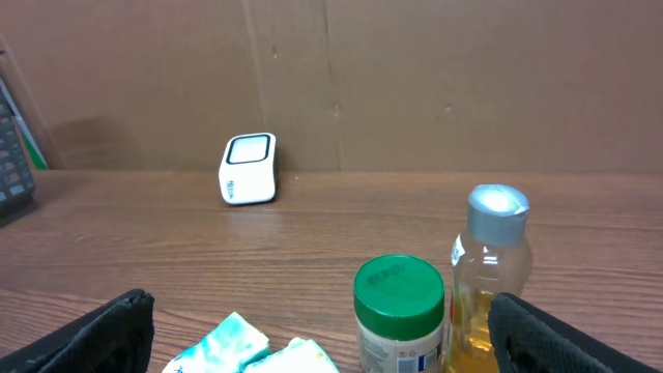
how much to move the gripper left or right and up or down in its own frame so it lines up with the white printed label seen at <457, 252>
Right 7.9cm; down 5.3cm

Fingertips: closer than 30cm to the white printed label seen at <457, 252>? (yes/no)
Yes

